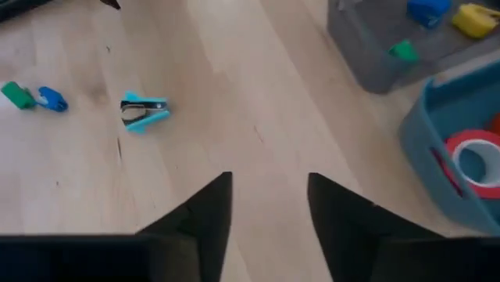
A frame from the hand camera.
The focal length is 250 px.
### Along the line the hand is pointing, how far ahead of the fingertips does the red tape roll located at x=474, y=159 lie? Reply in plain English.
The red tape roll located at x=474, y=159 is 12.9 cm ahead.

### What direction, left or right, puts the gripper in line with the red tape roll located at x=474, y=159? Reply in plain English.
Confirmed: right.

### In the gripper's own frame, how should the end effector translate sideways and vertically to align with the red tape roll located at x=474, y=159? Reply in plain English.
The sideways and vertical offset from the gripper's axis to the red tape roll located at x=474, y=159 is 21.0 cm right and 4.8 cm down.

